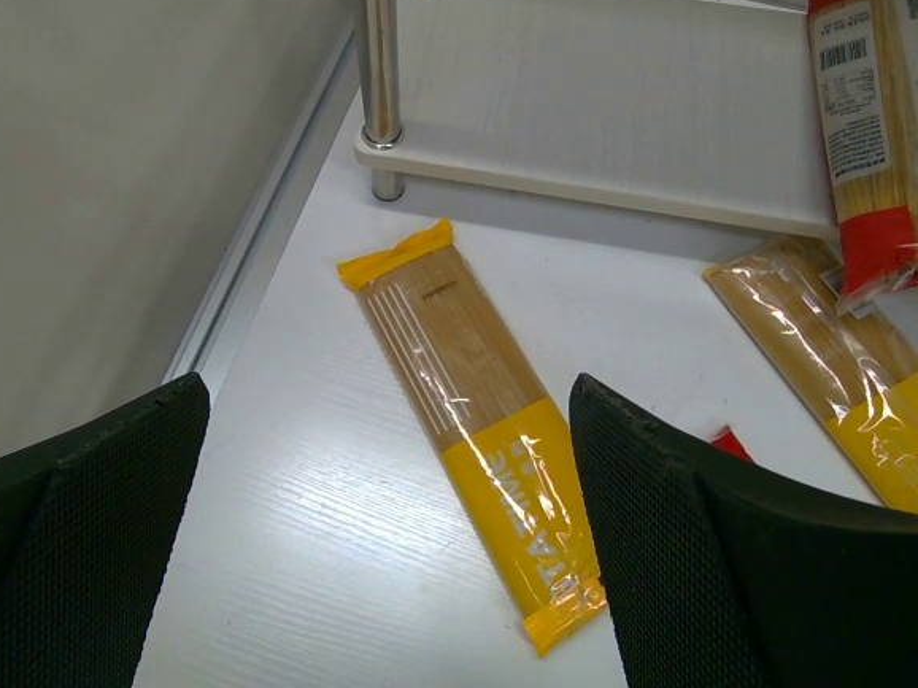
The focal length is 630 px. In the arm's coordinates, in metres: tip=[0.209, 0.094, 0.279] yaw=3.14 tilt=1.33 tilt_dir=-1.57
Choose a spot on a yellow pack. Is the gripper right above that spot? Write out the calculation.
Yellow pack: pixel (474, 418)
Going straight down, the gripper lands at: (403, 525)
Error right in the image ≈ 0.045 m
Error up in the image ≈ 0.062 m
Image right, in the arm's axes = (cos(yaw), sin(yaw)) = (cos(3.14), sin(3.14)) = (-1.000, 0.002)
Image up, in the arm's axes = (-sin(yaw), cos(yaw)) = (-0.002, -1.000)
Move = error right · image right + error up · image up = 0.045 · (-1.000, 0.002) + 0.062 · (-0.002, -1.000) = (-0.045, -0.062) m
Target = tip + move = (0.209, 0.094) + (-0.045, -0.062) = (0.164, 0.032) m
Length of the move = √((-0.045)² + (-0.062)²) = 0.077 m
Lined up (within 0.02 m)? 0.077 ≥ 0.02, so no
